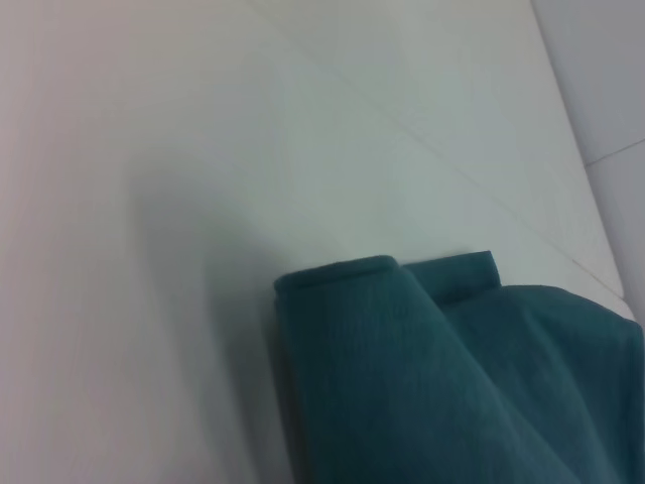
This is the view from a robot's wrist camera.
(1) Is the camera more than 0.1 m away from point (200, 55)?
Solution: yes
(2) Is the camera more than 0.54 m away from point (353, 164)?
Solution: no
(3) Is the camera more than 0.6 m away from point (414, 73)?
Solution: no
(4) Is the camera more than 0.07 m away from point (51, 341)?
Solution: yes
